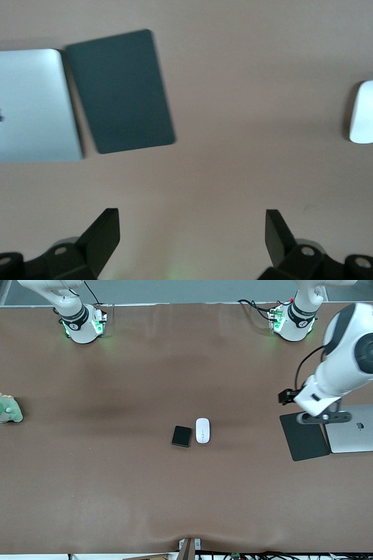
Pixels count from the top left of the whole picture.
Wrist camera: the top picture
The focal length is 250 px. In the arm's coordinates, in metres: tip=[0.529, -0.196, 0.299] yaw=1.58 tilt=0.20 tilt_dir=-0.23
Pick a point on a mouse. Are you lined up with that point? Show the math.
Mouse: pixel (371, 111)
Where the gripper would land: (209, 115)
Offset right in the image ≈ 0.273 m
Offset up in the image ≈ 0.010 m
Image right, in the arm's axes = (cos(yaw), sin(yaw)) = (cos(1.58), sin(1.58)) = (-0.009, 1.000)
Image up, in the arm's axes = (-sin(yaw), cos(yaw)) = (-1.000, -0.009)
Move = offset right × image right + offset up × image up = 0.273 × (-0.009, 1.000) + 0.010 × (-1.000, -0.009) = (-0.012, 0.273) m
Goal = tip + move = (0.529, -0.196) + (-0.012, 0.273) = (0.517, 0.077) m
Length of the move = √((-0.012)² + 0.273²) = 0.273 m
Lined up (within 0.02 m)? 0.273 ≥ 0.02, so no
